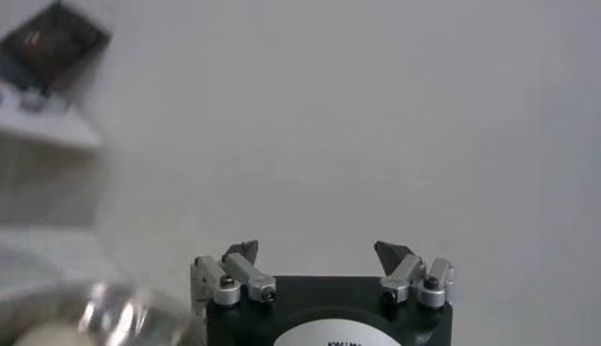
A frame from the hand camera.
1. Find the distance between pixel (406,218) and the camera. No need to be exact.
439 millimeters
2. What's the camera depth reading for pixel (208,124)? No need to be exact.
639 millimeters
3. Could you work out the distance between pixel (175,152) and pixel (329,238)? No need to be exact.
406 millimeters
